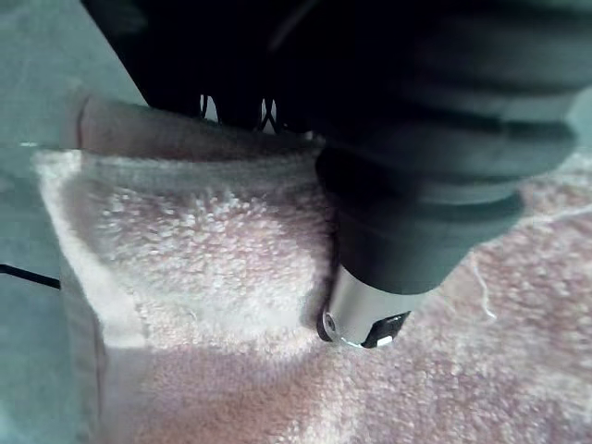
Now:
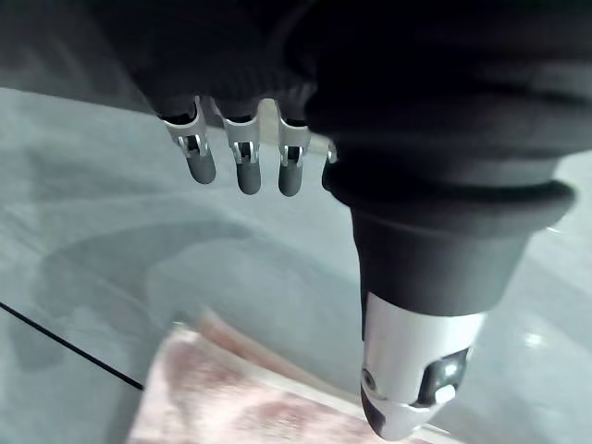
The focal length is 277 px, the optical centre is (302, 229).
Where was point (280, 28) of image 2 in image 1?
on the gripper
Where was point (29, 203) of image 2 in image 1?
out of view
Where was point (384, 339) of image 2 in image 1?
moved
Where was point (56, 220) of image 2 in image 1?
out of view
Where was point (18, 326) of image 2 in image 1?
out of view
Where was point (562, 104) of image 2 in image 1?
on the gripper
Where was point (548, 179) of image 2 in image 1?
on the gripper
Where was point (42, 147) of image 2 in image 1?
out of view
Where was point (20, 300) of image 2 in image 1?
out of view
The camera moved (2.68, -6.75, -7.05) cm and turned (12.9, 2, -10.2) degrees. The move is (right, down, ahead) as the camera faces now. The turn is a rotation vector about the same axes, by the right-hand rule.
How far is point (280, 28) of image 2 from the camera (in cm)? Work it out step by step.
Match in image 1: it moves with the camera, so can't triangulate
Estimated depth ≈ 4.8 cm
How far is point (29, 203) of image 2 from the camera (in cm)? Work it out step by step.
Match in image 1: out of view, so can't triangulate
Estimated depth ≈ 22.5 cm
